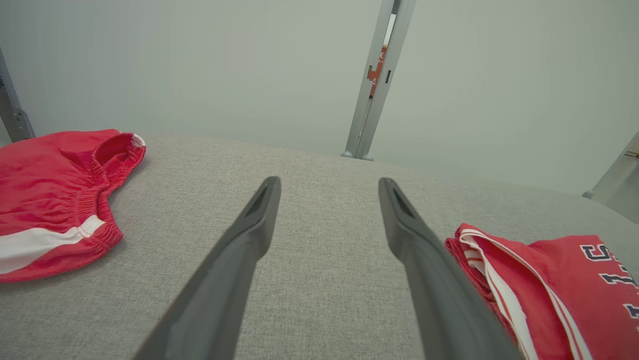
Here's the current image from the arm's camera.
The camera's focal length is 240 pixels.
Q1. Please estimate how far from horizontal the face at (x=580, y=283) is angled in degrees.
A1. 6 degrees.

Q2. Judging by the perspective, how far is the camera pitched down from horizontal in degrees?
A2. 33 degrees.

